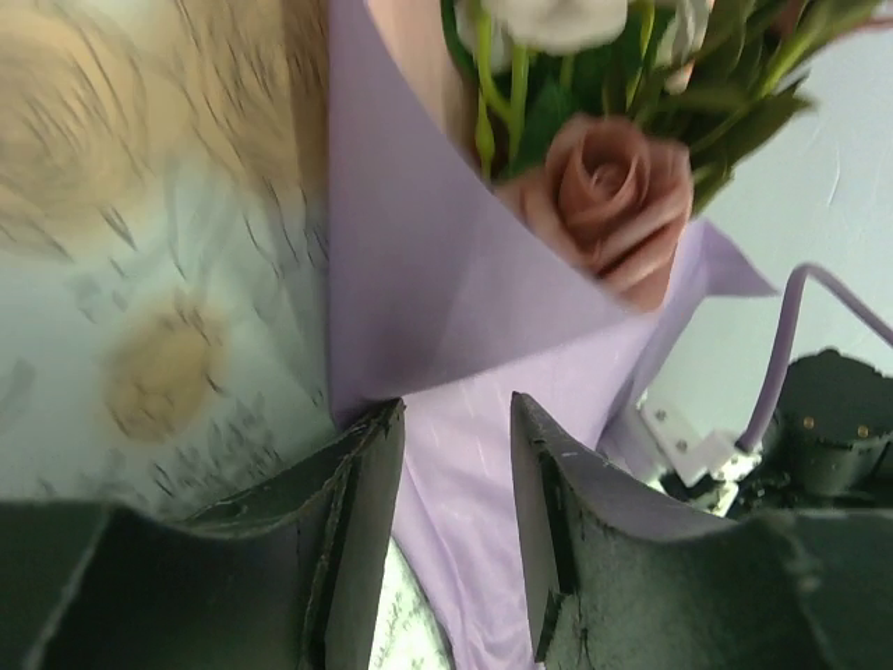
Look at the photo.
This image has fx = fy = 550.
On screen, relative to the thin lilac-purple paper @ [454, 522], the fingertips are higher.
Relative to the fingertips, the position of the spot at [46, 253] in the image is higher.
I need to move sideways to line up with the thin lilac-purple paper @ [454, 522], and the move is 2 millimeters right.
